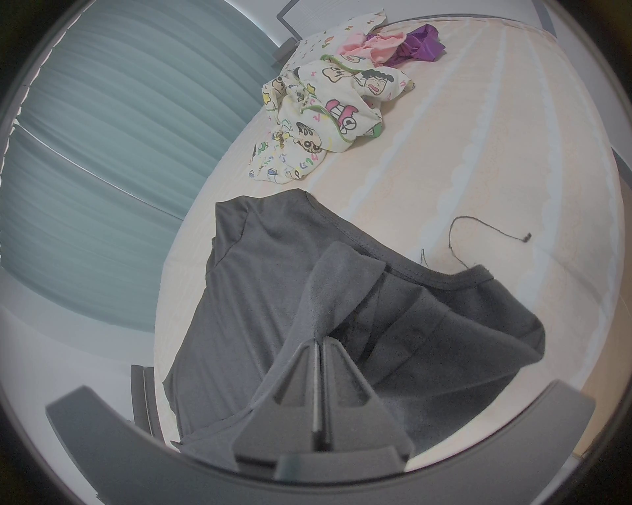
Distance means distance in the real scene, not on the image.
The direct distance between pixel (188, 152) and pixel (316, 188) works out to 1.46 metres.
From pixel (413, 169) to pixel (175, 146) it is 1.59 metres.
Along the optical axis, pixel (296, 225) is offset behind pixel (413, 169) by 0.05 metres.
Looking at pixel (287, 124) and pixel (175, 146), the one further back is pixel (175, 146).
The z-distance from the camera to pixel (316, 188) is 0.20 metres.
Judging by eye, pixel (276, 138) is 0.26 metres from the camera.
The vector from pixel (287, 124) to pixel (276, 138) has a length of 0.04 metres.
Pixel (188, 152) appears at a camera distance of 1.01 metres.
